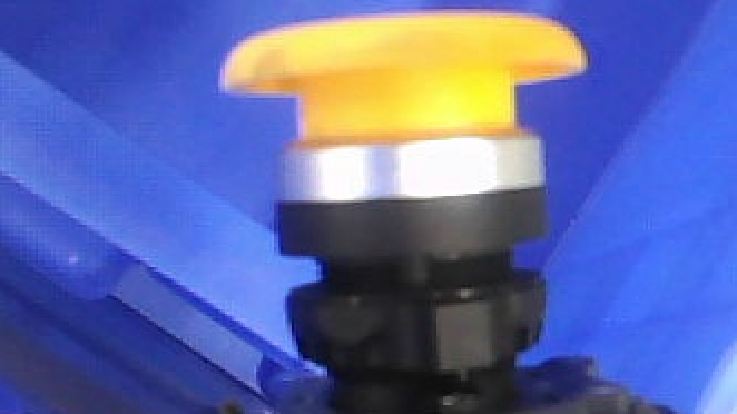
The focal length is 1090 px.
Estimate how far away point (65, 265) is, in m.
0.190
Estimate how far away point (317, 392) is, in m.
0.122
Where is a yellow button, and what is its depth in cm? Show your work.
Position in the image: (413, 76)
Opposite edges: (399, 13), (409, 138)
Span in the image = sqrt((409 - 399)**2 + (138 - 13)**2) = 125 px
Actual span ~ 1.2 cm
Depth = focal length * actual span / span in the image = 1090 * 1.2 / 125 = 10.5 cm
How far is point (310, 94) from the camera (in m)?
0.115
